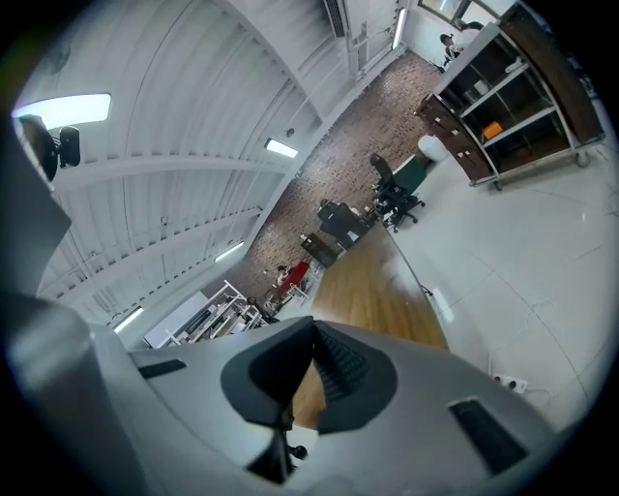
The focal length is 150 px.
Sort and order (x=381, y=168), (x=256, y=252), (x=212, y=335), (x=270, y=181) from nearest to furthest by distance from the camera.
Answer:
(x=381, y=168), (x=212, y=335), (x=270, y=181), (x=256, y=252)

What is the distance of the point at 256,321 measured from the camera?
107.65 inches

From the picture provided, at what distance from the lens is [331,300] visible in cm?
62.5

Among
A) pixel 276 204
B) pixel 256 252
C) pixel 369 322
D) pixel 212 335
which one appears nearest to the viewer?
pixel 369 322

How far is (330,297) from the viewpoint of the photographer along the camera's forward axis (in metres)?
0.652

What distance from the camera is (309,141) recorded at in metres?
2.902

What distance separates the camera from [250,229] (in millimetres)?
4201

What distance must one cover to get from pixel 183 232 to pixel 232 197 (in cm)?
114.8

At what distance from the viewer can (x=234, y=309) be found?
342.1cm

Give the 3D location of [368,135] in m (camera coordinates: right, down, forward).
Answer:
(1.198, -2.300, 2.518)

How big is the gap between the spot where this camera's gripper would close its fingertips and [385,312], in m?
0.301

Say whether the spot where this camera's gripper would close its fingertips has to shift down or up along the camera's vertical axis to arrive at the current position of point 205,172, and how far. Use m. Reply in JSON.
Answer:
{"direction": "up", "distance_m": 1.060}

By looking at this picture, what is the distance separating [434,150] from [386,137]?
100.5cm

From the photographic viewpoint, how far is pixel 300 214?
3.714 meters

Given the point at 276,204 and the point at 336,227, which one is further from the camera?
the point at 276,204

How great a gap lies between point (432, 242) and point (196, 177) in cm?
289.5

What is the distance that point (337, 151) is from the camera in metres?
2.861

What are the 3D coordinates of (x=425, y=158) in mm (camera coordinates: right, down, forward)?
(2356, -1802, 2316)

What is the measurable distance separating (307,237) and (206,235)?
2.302 m

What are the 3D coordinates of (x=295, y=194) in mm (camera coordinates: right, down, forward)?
(-408, -1276, 3539)

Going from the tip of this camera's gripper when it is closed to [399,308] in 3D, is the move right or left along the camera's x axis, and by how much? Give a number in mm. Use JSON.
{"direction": "right", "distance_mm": 206}

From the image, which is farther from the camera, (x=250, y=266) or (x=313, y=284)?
(x=250, y=266)

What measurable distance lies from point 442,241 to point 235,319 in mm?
3807

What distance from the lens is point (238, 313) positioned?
303.2 cm

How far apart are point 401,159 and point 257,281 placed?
578.6 cm

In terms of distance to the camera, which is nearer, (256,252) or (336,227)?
(336,227)

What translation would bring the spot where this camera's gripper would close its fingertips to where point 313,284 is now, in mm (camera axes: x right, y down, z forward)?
(62, 961, 3581)
